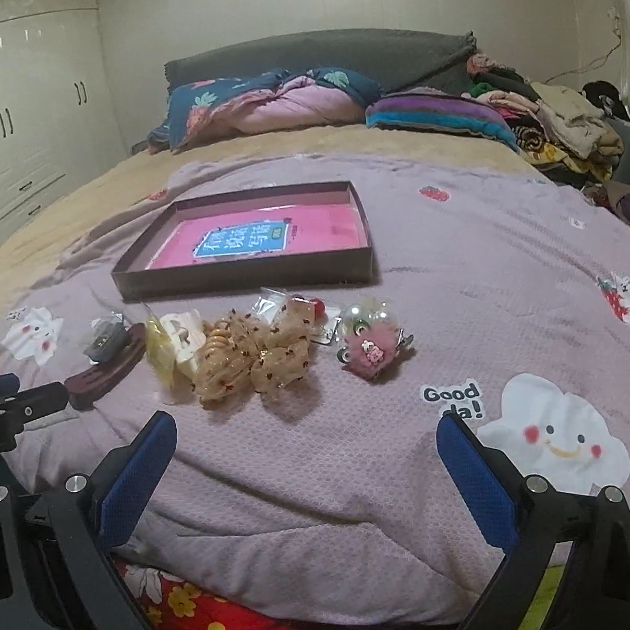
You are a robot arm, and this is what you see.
Not the length, the width: how wide is the pink fluffy clip at pixel [372, 350]? A rough figure will do.
Approx. 4 cm.

From the pink fluffy clip at pixel [372, 350], how far is the mauve quilt at pixel [308, 503]? A rough figure will do.
Approx. 12 cm.

Work out whether the pink fluffy clip at pixel [372, 350] or the mauve quilt at pixel [308, 503] is the more distant one.
The pink fluffy clip.

